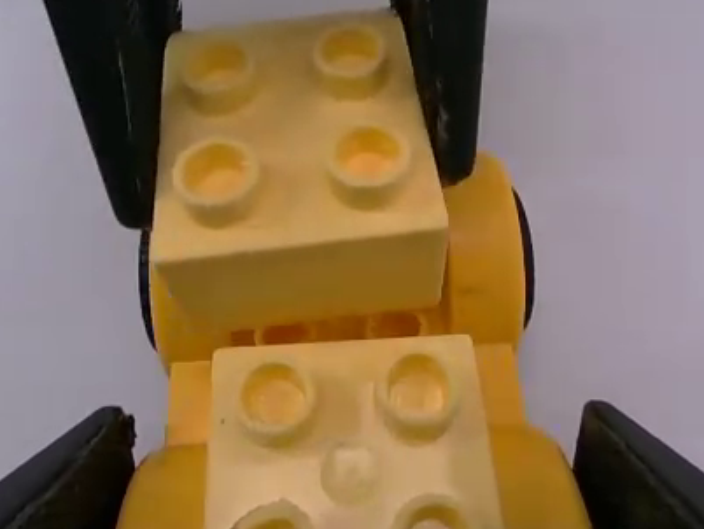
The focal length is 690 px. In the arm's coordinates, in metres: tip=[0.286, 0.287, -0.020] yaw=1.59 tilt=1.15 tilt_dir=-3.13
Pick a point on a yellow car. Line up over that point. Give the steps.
Yellow car: pixel (167, 521)
Spot straight below the gripper: (357, 445)
Gap right in the image ≈ -0.021 m
Gap up in the image ≈ -0.014 m
Image right, in the arm's axes = (cos(yaw), sin(yaw)) = (cos(1.59), sin(1.59)) = (-0.019, 1.000)
Image up, in the arm's axes = (-sin(yaw), cos(yaw)) = (-1.000, -0.019)
Move = gap right * image right + gap up * image up = -0.021 * (-0.019, 1.000) + (-0.014) * (-1.000, -0.019) = (0.014, -0.021) m
Target = tip + move = (0.286, 0.287) + (0.014, -0.021) = (0.300, 0.266) m
Length of the move = sqrt(0.014^2 + (-0.021)^2) = 0.025 m
Lined up to begin with (within 0.02 m)? 0.025 >= 0.02, so no
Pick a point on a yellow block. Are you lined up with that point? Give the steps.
Yellow block: pixel (300, 141)
Spot straight below the gripper: (357, 445)
Gap right in the image ≈ -0.007 m
Gap up in the image ≈ 0.028 m
Image right, in the arm's axes = (cos(yaw), sin(yaw)) = (cos(1.59), sin(1.59)) = (-0.019, 1.000)
Image up, in the arm's axes = (-sin(yaw), cos(yaw)) = (-1.000, -0.019)
Move = gap right * image right + gap up * image up = -0.007 * (-0.019, 1.000) + 0.028 * (-1.000, -0.019) = (-0.028, -0.008) m
Target = tip + move = (0.286, 0.287) + (-0.028, -0.008) = (0.258, 0.279) m
Length of the move = sqrt((-0.028)^2 + (-0.008)^2) = 0.029 m
Lined up (within 0.02 m)? 0.029 >= 0.02, so no
